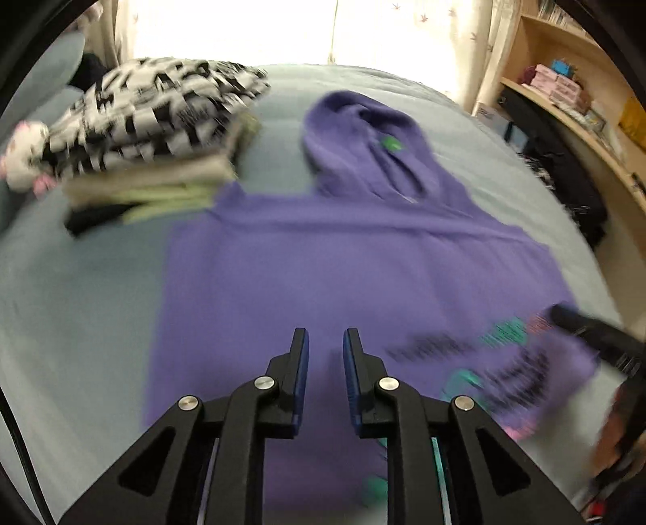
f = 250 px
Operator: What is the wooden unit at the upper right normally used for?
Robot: Storing and displaying items.
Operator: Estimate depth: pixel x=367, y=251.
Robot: about 23.6 cm
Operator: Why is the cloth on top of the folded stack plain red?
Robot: It's actually black and white patterned.
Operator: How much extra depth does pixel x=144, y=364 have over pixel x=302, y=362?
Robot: about 5.2 cm
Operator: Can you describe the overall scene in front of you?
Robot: A purple hooded garment is spread out on a bed with a pale blue-green cover, and a stack of folded clothes sits behind it on the left. Bright curtains hang at the back, and wooden shelves with assorted items stand on the right. Your two dark gripper fingers reach in from the bottom, and another dark gripper is partly visible at the right edge.
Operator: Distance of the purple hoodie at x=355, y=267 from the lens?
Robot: about 22.2 cm
